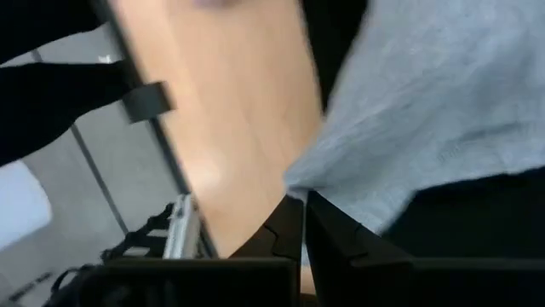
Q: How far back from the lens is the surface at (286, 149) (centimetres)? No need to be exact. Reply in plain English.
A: Maybe 20 cm.
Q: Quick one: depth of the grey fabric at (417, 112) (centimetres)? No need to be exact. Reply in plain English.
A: The camera is 13 cm from the grey fabric at (417, 112).
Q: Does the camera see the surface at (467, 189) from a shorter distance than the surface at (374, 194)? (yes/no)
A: No.
